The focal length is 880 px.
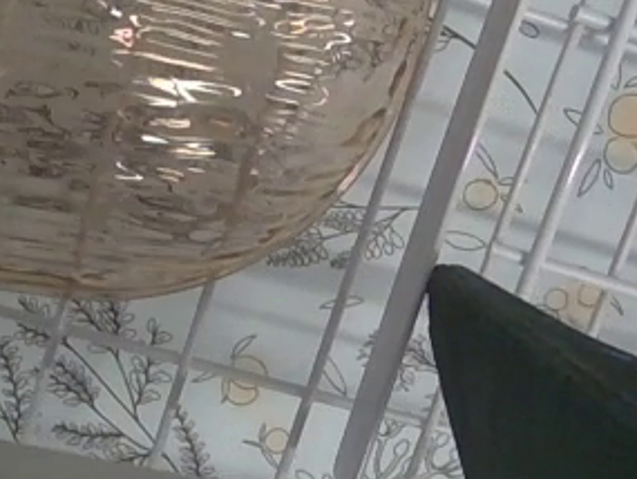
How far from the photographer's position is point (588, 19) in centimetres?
21.7

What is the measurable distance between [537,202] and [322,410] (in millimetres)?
75

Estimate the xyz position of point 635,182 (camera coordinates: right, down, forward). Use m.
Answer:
(0.078, -0.015, 0.231)

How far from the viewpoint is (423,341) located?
0.232m

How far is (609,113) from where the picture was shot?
0.225m

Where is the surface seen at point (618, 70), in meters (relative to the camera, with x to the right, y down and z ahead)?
(0.072, -0.042, 0.223)

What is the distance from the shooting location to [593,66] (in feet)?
0.727

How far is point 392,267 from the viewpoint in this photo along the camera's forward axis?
0.225 metres

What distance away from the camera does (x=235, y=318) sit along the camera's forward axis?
0.220 meters

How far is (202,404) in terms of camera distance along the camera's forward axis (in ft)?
0.737

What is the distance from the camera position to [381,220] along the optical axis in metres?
0.221

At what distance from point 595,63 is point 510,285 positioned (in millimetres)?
58

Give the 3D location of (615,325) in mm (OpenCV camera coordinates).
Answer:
(76, 22, 240)

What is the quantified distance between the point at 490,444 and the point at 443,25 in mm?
117

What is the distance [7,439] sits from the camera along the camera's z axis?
21.8cm
